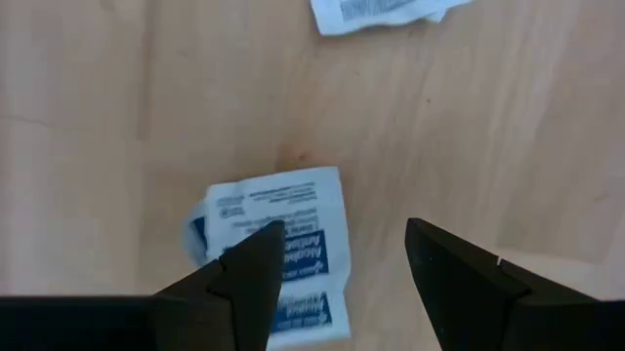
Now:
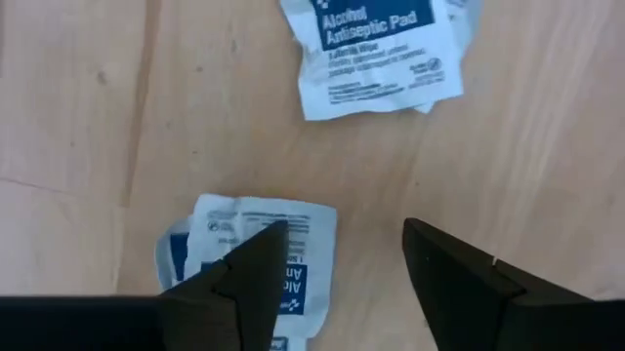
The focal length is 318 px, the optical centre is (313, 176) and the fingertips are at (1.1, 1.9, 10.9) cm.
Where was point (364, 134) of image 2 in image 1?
[378, 48]
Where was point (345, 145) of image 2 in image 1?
[358, 67]
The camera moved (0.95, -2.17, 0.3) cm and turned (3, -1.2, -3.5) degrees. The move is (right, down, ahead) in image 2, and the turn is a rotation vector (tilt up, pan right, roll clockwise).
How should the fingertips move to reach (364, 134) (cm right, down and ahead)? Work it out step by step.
Match in image 1: (378, 48)
Lens distortion: small
With the camera's turn undone = (378, 48) rotated by (-3, 1.2, 3.5) degrees = (391, 71)
Disparity in y = 71 - 134 = -63 px
Pixels from centre = 71 - 176 = -105 px
Depth = (focal length · move down - pixels from centre · move ahead) / disparity = (318 · (-2.17) - (-105) · 0.3) / (-63) = (-690.06 - (-31.5)) / (-63) = -658.56 / (-63) = 10.5 cm
Right of the camera = (x - centre x) · depth / focal length = (364 - 313) · 10.5 / 318 = 1.7 cm
Down from the camera = (y - centre y) · depth / focal length = (134 - 176) · 10.5 / 318 = -1.4 cm
From the fingertips = (right, down, depth) - fingertips = (1.7, -1.4, 10.5) - (1.1, 1.9, 10.9) = (0.6, -3.3, -0.4) cm
Is that point where the fingertips would close? no
